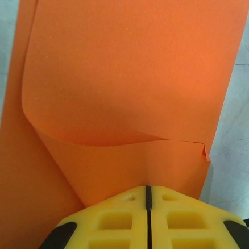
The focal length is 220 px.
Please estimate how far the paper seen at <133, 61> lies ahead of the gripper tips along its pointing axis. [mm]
11 millimetres
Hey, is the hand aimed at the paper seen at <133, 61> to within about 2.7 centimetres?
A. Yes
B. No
B
